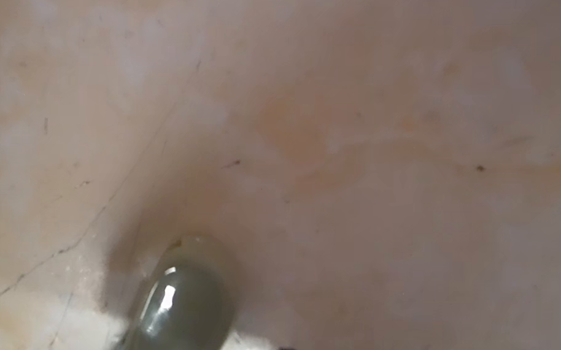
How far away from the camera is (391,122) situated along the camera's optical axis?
0.330ft

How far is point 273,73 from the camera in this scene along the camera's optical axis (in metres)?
0.096

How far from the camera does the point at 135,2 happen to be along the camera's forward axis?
89 mm

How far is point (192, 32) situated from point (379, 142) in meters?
0.048

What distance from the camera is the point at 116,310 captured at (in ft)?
0.351

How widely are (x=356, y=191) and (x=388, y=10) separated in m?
0.037

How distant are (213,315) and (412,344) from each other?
0.155 ft

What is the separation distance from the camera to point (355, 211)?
0.105 meters

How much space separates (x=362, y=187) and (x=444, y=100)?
0.077 feet

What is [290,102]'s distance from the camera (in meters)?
0.098

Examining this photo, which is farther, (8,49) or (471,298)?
(471,298)

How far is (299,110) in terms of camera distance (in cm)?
9.8

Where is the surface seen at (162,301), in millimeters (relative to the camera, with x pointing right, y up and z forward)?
(-30, -31, 104)

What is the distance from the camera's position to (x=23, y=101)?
0.091 m

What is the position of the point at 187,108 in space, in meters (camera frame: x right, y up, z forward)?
(-0.022, 0.015, 0.096)

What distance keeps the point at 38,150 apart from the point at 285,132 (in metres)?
0.062

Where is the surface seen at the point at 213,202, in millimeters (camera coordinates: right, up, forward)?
(-17, -6, 102)

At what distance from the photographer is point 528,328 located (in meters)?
0.114

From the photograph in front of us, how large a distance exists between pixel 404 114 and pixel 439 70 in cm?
1.0
